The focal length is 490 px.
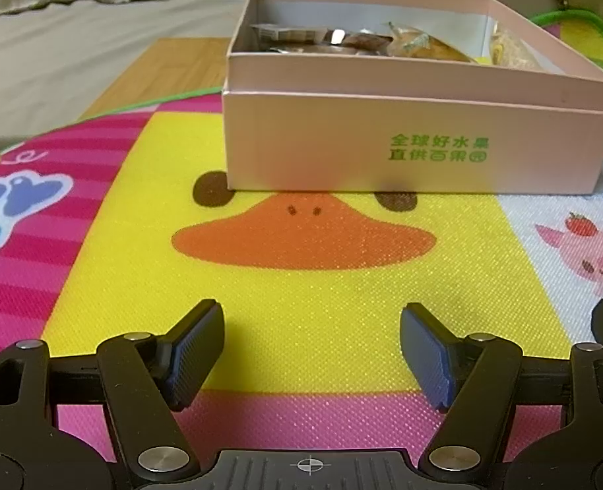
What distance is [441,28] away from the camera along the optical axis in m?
0.357

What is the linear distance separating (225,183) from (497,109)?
0.441ft

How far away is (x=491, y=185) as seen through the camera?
9.22 inches

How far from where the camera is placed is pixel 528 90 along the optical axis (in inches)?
7.95

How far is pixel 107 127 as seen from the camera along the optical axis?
0.918ft

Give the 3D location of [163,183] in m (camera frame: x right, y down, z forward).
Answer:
(-0.068, -0.030, 0.235)

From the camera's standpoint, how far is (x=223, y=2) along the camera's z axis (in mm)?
832

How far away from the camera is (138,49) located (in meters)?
0.620

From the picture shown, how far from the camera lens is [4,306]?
0.163m

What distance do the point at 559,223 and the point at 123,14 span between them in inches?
32.01

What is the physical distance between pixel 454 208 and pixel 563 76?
3.32 inches

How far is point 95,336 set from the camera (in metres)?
0.160

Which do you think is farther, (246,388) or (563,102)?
(563,102)

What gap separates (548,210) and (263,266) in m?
0.148

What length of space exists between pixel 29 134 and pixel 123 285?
1.382 ft

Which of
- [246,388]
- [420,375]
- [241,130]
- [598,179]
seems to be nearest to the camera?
[420,375]

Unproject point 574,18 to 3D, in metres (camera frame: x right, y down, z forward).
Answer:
(0.301, -0.242, 0.438)

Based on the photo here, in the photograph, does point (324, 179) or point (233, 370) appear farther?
point (324, 179)

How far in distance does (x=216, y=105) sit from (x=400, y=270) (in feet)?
0.594

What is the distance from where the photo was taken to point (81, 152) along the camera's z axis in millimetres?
251

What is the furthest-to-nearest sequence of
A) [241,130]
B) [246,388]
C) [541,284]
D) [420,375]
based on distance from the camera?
[241,130], [541,284], [246,388], [420,375]

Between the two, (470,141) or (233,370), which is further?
(470,141)

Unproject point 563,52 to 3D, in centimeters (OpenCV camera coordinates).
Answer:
(15.2, -10.9, 24.1)
